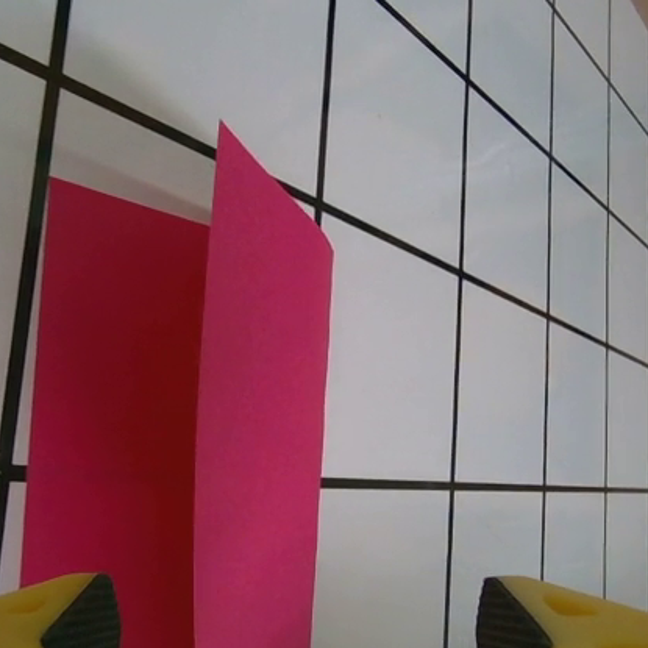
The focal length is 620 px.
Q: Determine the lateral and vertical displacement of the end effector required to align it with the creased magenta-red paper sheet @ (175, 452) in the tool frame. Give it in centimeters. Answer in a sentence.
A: The gripper should go 3.4 centimeters to the left and 2.6 centimeters down.
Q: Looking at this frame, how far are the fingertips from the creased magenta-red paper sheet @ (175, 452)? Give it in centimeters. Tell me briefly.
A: Estimated at 9.2 centimeters.
